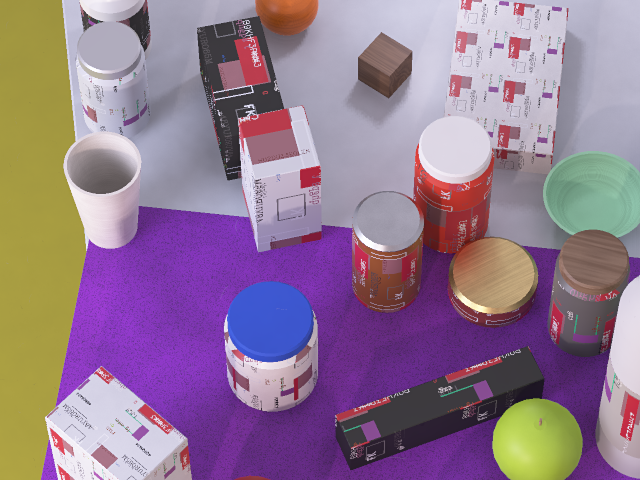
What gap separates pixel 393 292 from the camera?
243.3 centimetres

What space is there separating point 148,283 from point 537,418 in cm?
41.3

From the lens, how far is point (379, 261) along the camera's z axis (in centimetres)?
238.5

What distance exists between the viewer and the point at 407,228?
2.376 m

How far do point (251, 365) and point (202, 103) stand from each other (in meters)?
0.363

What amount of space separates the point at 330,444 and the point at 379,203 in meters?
0.228

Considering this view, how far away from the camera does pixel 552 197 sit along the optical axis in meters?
2.518

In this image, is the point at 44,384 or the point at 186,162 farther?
the point at 44,384

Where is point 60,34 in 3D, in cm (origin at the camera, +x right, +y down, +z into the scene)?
(-35.2, -27.9, 351.3)

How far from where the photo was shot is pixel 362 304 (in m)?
2.470

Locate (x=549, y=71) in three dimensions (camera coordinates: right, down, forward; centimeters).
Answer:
(22.8, -16.7, 257.1)

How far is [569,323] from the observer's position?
94.25 inches

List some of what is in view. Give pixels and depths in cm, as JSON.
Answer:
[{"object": "block", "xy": [385, 65], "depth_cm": 257.3}, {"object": "can", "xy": [387, 251], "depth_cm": 236.8}]

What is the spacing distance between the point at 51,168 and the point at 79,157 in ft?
3.134

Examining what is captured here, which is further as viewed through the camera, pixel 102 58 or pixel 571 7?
pixel 571 7

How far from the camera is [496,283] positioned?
8.025 feet

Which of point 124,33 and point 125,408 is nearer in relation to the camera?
point 125,408

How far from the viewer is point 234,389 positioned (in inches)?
94.97
